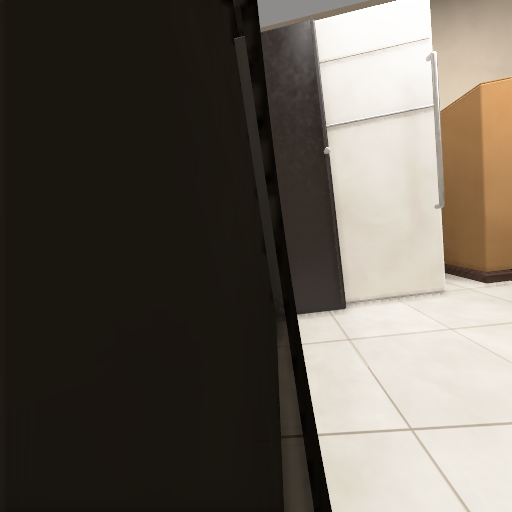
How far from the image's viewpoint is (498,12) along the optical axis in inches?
80.91

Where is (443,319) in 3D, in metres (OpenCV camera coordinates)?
(0.926, 0.314, 1.035)

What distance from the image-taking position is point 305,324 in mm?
1207

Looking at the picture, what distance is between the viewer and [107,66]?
0.089m

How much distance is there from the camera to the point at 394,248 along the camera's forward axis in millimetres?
1325

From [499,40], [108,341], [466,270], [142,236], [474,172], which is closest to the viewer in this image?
[108,341]

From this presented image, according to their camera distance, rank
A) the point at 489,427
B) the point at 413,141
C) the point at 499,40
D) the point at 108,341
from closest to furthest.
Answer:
the point at 108,341 → the point at 489,427 → the point at 413,141 → the point at 499,40

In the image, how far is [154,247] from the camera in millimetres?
104

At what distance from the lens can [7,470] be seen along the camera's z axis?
0.042 metres

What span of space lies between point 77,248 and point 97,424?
0.172ft

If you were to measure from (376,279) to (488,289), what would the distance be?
65.6 centimetres

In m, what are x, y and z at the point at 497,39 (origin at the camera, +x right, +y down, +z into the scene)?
(2.400, -2.152, 2.083)

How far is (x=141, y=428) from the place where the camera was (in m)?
0.078

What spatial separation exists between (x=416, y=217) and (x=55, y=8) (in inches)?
63.90

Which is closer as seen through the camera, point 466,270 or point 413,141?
point 413,141

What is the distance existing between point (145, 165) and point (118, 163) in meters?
0.021

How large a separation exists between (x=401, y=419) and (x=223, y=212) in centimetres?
73.6

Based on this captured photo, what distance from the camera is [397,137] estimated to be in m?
1.245

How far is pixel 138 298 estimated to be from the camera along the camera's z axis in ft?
0.285

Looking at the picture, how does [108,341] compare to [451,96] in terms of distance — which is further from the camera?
[451,96]

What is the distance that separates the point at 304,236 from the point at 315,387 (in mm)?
802

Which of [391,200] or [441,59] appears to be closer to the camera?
[391,200]

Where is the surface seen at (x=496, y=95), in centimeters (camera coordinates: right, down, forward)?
(146.1, -97.5, 127.3)
